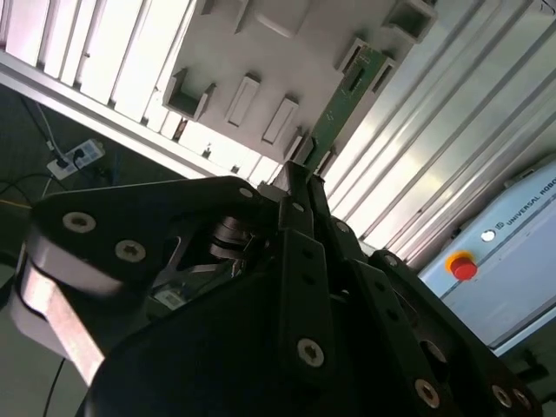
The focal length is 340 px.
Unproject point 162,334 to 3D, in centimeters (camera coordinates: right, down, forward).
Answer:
(-2.1, 2.3, 6.2)

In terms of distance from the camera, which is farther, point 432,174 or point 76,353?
point 432,174

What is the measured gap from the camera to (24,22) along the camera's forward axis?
0.347m

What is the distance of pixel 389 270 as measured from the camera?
116 mm

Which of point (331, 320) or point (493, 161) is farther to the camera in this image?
point (493, 161)

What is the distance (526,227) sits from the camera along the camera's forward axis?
16.57 inches

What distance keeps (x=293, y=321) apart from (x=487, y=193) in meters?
0.458

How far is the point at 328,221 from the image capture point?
0.426ft

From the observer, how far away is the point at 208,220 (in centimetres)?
10.2

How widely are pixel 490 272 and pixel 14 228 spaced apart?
178.7cm

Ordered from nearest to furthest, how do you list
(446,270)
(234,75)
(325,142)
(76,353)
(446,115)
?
(76,353), (325,142), (234,75), (446,115), (446,270)

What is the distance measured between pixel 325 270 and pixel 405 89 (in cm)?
34.4

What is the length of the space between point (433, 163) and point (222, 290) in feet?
1.330

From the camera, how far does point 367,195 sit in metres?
0.446

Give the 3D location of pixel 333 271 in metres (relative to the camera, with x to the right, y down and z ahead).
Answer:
(0.018, 0.021, 0.109)

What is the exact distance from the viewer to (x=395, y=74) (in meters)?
0.367

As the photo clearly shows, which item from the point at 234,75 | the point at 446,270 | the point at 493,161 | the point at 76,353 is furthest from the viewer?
the point at 446,270

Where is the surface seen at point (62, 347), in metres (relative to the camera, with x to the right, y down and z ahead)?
(-0.049, 0.033, 0.078)

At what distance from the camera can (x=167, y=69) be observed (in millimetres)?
370

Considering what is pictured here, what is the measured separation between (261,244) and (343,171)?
0.330 m

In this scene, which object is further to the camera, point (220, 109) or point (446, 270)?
point (446, 270)

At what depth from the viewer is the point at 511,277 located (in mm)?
467
